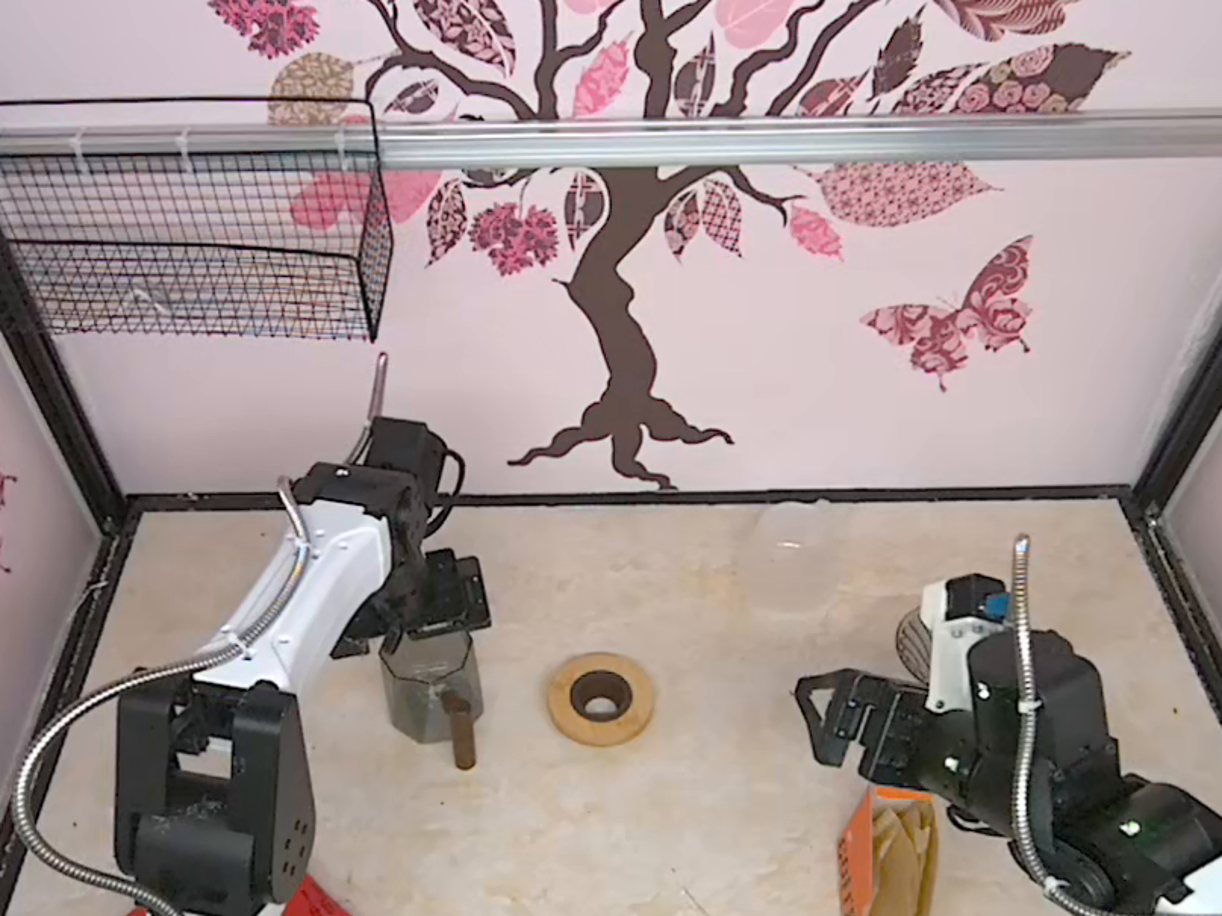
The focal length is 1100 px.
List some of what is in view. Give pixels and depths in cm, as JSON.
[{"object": "translucent plastic cup", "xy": [794, 553], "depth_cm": 115.3}]
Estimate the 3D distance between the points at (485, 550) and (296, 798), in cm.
62.3
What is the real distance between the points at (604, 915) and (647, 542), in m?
0.429
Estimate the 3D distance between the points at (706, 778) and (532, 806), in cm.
16.2
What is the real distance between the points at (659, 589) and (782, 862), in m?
0.327
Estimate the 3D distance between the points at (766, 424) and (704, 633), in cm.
26.8
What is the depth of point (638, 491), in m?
1.256
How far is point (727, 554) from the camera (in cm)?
118.5
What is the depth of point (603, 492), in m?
1.252
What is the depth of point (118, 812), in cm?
58.4
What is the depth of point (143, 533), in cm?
120.0
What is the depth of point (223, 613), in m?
1.136
